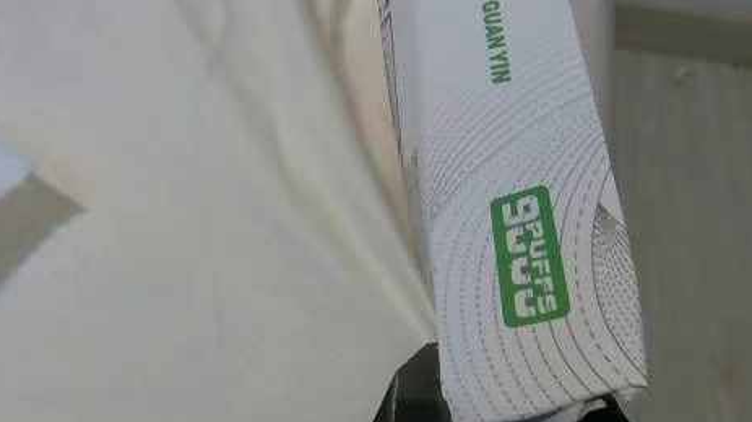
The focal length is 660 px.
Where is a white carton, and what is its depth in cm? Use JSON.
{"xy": [518, 226], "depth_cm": 9.6}
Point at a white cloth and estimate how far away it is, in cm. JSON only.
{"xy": [168, 369], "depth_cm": 10.6}
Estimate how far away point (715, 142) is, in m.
0.842
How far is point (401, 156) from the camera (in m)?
0.135
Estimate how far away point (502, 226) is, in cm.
9.7
